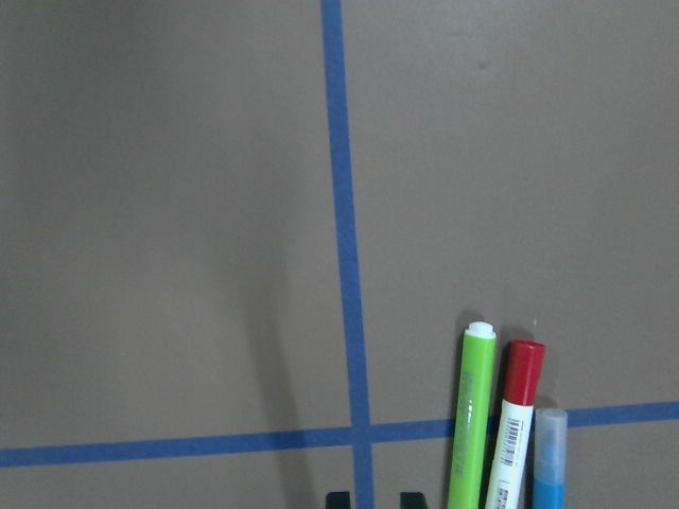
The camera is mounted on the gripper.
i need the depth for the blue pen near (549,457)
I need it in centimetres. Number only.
25.1
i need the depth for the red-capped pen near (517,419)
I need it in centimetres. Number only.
24.7
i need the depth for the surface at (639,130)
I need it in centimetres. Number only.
25.2
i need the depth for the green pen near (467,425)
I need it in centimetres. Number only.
24.9
